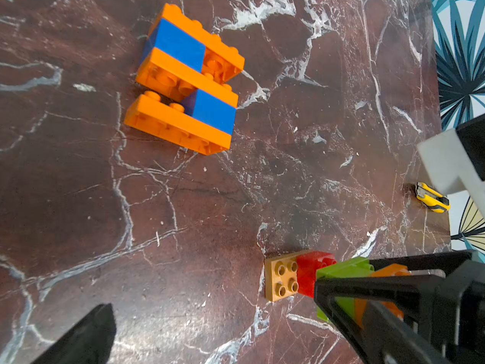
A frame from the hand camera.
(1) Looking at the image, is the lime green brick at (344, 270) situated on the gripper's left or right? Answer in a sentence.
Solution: The side of the gripper that the lime green brick at (344, 270) is on is the right.
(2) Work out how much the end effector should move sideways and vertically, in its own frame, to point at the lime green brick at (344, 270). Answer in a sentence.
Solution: Aligning the claw with the lime green brick at (344, 270) in the gripper's own frame takes 0.080 m to the right and 0.062 m down.
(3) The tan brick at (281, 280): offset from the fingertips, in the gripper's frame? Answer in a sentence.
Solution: The fingertips will meet the tan brick at (281, 280) after a gripper-frame move of 0.039 m to the right, 0.097 m down and 0.098 m forward.
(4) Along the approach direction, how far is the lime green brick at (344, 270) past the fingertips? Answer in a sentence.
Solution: Along where the gripper points, the separation between its tips and the lime green brick at (344, 270) is 0.077 m.
